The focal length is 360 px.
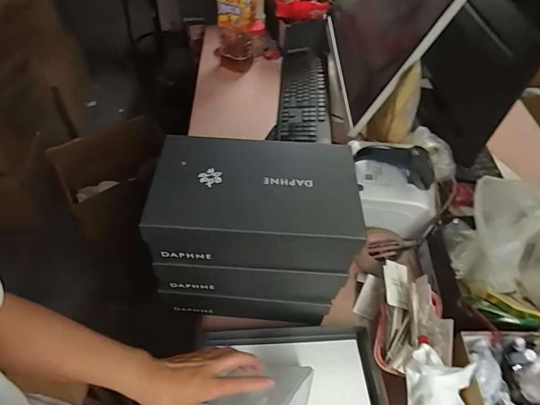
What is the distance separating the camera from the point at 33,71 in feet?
4.670

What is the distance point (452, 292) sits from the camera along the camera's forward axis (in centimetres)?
63.4

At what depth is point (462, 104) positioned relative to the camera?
818 millimetres

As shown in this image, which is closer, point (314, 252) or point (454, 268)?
point (314, 252)

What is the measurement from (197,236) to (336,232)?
185mm

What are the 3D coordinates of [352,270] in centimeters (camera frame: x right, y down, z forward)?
(16.9, 14.1, 76.0)

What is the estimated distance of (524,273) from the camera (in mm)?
639

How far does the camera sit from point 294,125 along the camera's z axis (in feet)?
3.311

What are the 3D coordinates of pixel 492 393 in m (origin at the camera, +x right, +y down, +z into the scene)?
(0.331, 0.286, 0.561)

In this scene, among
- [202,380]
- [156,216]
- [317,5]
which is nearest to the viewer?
[202,380]

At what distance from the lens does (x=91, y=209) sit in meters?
1.360

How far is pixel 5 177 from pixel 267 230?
123.8 cm

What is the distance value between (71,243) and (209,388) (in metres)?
1.207

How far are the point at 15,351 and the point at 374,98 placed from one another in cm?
76.5

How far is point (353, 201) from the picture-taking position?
0.502 meters

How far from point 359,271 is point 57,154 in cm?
125.9

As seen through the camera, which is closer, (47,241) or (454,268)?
(454,268)

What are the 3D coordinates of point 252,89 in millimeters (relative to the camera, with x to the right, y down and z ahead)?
(-58, -355, 1139)

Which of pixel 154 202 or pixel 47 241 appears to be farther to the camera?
pixel 47 241

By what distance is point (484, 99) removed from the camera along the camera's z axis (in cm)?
78.3

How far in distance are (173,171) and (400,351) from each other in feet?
1.516

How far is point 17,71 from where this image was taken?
1.388m

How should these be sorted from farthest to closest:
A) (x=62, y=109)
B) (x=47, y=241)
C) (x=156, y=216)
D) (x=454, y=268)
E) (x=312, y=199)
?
(x=62, y=109) > (x=47, y=241) > (x=454, y=268) > (x=312, y=199) > (x=156, y=216)
